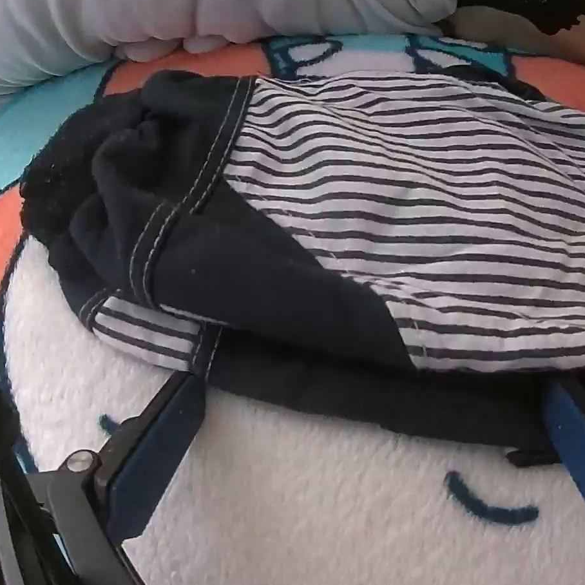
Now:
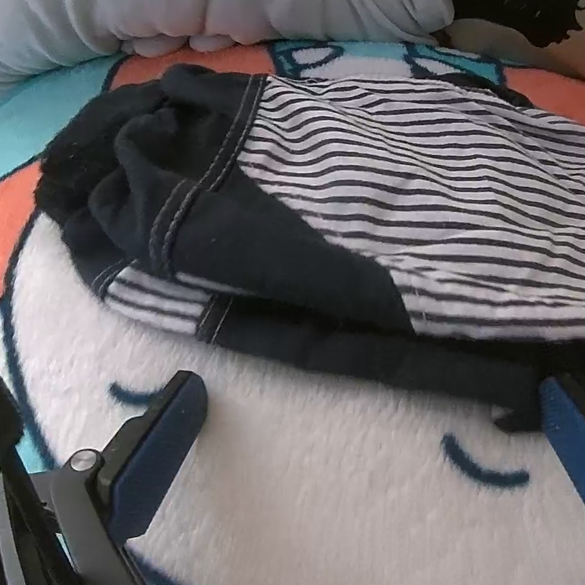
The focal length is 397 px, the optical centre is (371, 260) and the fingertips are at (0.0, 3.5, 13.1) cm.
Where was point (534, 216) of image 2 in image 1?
[547, 224]
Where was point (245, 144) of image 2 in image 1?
[232, 156]
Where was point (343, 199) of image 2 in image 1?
[337, 214]
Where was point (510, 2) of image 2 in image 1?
out of view
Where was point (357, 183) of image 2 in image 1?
[352, 195]
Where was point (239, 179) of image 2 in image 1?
[226, 195]
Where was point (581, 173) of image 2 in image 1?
out of view
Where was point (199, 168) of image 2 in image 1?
[182, 186]
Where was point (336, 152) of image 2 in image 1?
[330, 160]
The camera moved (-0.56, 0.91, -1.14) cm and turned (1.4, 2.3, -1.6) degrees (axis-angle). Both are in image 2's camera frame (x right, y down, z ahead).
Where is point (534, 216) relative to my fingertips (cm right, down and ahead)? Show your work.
Same point in image 1: (547, 224)
Lens distortion: noticeable, but triangulation still works here
Corrected for the turn = (547, 224) rotated by (-1.4, -2.3, 1.6) degrees = (529, 239)
Shift in y = 239 - 216 = 23 px
Pixels from centre = 239 - 260 = -21 px
Depth = (focal length * move down - pixels from centre * move ahead) / shift = (397 * 0.91 - (-21) * (-1.14)) / 23 = (361.27 - 23.94) / 23 = 337.33 / 23 = 14.7 cm
Right of the camera ~ 6.4 cm
Down from the camera ~ -1.7 cm
From the fingertips = (right, down, depth) - fingertips = (6.4, -1.7, 14.7) - (0.0, 3.5, 13.1) = (6.4, -5.2, 1.6) cm
Between the fingers? no
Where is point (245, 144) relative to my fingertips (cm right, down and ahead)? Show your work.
Same point in image 1: (232, 156)
Lens distortion: noticeable, but triangulation still works here
Corrected for the turn = (232, 156) rotated by (-1.4, -2.3, 1.6) degrees = (218, 161)
Shift in x = 218 - 245 = -27 px
Pixels from centre = 218 - 371 = -153 px
Depth = (focal length * move right - pixels from centre * move ahead) / shift = (397 * (-0.56) - (-153) * (-1.14)) / (-27) = (-222.32 - 174.42) / (-27) = -396.74 / (-27) = 14.7 cm
Right of the camera ~ -5.0 cm
Down from the camera ~ -4.6 cm
From the fingertips = (right, down, depth) - fingertips = (-5.0, -4.6, 14.7) - (0.0, 3.5, 13.1) = (-5.0, -8.1, 1.6) cm
Between the fingers? no
